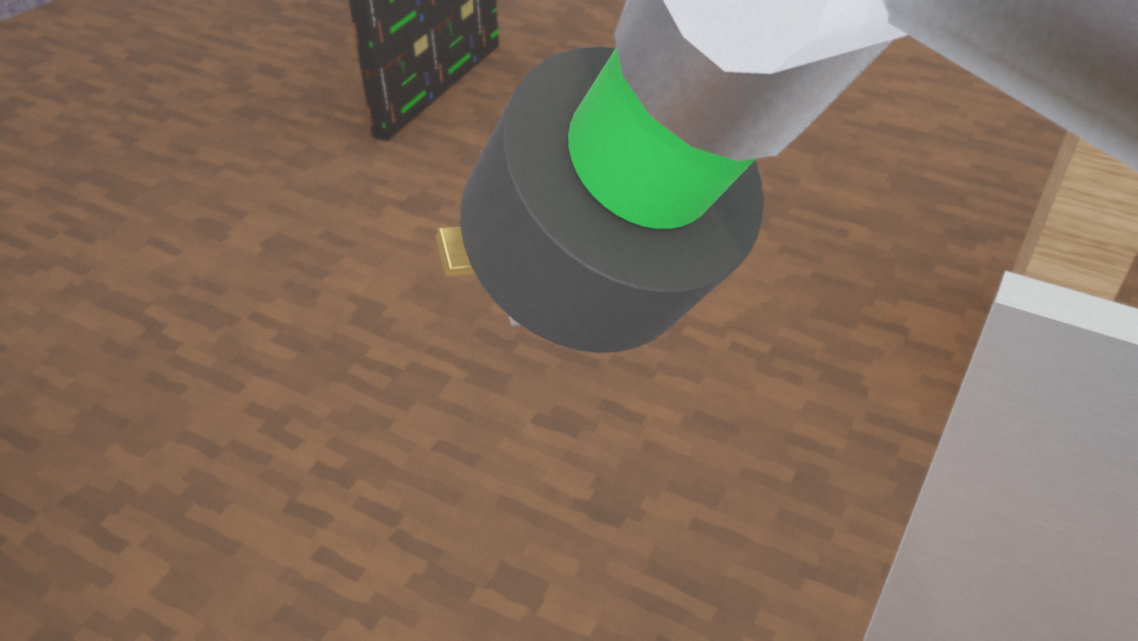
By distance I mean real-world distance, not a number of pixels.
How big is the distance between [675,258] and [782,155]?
68.98 inches

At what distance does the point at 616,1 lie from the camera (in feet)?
8.039

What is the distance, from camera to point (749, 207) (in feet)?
0.975

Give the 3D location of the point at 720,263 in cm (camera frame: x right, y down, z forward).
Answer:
(4.3, -1.6, 28.4)

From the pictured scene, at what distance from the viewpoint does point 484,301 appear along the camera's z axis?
1.659 m

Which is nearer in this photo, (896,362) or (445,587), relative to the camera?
(445,587)

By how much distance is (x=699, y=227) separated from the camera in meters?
0.287

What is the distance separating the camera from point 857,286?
1676 millimetres

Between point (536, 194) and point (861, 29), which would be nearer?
point (861, 29)

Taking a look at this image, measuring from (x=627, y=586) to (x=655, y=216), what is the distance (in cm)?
106.1

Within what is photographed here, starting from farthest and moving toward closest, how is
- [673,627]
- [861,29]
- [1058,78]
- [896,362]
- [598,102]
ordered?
[896,362] > [673,627] > [598,102] > [861,29] > [1058,78]

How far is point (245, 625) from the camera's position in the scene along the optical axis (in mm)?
1231

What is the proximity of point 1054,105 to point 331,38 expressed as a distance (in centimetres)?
235.6

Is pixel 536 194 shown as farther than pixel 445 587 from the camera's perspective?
No

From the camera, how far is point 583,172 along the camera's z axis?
0.272m

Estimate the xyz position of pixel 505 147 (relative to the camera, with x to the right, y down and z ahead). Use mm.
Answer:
(-18, -47, 273)

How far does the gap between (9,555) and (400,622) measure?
537mm

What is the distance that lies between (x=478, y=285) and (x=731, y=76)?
1.482 meters

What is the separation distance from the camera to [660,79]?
229mm

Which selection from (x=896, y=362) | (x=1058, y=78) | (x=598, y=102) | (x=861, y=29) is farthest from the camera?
(x=896, y=362)

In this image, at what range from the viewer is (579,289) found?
0.277 metres

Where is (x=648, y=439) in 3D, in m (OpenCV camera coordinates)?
(0.115, 0.172, 1.440)

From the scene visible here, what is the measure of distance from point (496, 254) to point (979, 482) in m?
0.261
